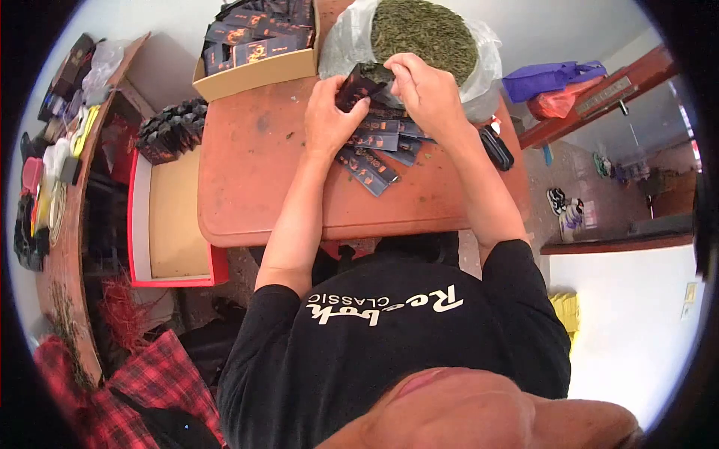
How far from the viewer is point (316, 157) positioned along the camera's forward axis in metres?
0.33

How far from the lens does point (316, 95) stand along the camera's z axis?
31.8 centimetres

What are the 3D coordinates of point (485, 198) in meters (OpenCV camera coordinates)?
(0.172, -0.033, 0.282)

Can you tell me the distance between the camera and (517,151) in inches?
18.42

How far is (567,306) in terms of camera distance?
966 millimetres

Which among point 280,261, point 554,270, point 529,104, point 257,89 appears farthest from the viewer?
point 554,270

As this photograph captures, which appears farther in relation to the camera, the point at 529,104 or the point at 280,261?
the point at 529,104

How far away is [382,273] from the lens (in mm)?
320

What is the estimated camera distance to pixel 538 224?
1.42 metres

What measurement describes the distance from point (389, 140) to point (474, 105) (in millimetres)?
221

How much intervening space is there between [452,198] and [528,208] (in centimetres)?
24.0

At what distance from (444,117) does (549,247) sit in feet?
6.19

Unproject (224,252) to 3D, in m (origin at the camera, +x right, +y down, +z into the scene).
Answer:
(-0.345, 0.075, 0.509)

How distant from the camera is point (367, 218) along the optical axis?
416 millimetres

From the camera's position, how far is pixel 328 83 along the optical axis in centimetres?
30.8

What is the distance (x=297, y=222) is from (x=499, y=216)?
11.85 inches

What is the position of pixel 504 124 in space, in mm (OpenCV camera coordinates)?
(375, -257, 473)

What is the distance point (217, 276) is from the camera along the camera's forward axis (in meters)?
0.46

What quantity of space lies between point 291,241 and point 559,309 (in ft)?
5.31

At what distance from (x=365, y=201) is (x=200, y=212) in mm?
339

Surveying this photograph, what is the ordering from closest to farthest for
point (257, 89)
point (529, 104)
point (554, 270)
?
1. point (257, 89)
2. point (529, 104)
3. point (554, 270)

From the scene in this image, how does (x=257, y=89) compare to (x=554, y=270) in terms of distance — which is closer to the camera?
(x=257, y=89)
